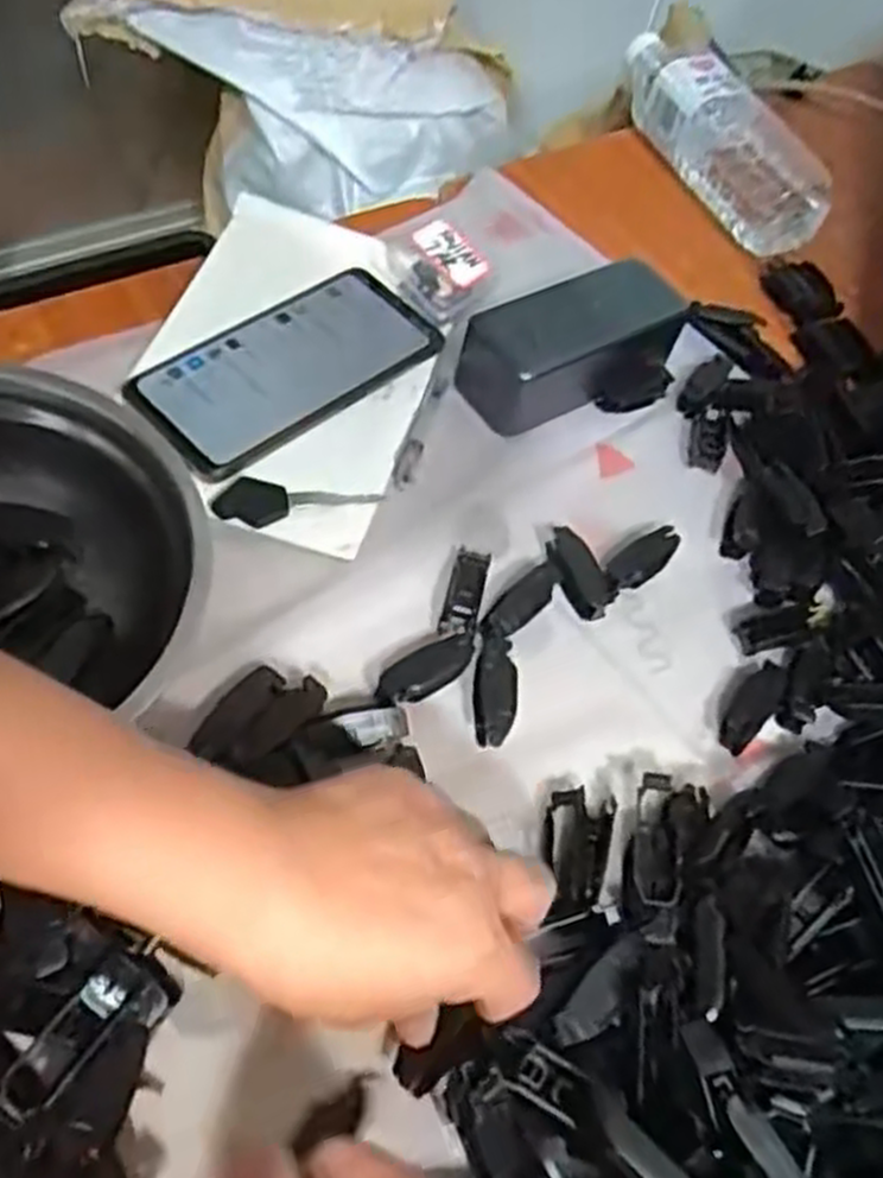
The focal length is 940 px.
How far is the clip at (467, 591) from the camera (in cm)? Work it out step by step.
Opposite edges: (473, 551), (451, 634)
Actual size across the view ≈ 4.1 cm
Apparent size = sqrt((473 - 451)^2 + (634 - 551)^2) = 86 px
Depth = focal length * actual size / apparent size = 940 * 4.1 / 86 = 44.8 cm
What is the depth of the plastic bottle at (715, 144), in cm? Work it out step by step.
Opposite edges: (633, 40), (810, 240)
Actual size across the view ≈ 18.8 cm
Apparent size = sqrt((810 - 633)^2 + (240 - 40)^2) = 267 px
Depth = focal length * actual size / apparent size = 940 * 18.8 / 267 = 66.2 cm
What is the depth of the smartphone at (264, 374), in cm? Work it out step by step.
Opposite edges: (167, 438), (418, 312)
Actual size across the view ≈ 15.2 cm
Apparent size = sqrt((418 - 167)^2 + (438 - 312)^2) = 281 px
Depth = focal length * actual size / apparent size = 940 * 15.2 / 281 = 50.8 cm
